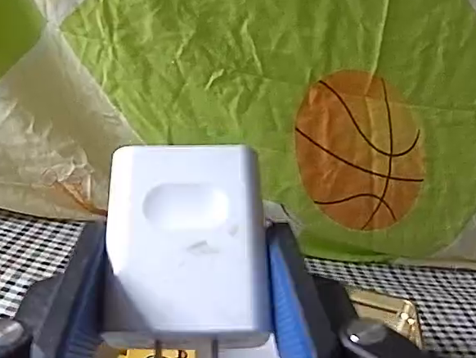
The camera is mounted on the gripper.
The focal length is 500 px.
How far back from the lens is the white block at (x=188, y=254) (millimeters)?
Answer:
Roughly 106 mm.
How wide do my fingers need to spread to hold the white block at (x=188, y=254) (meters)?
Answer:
I'd estimate 0.035 m.
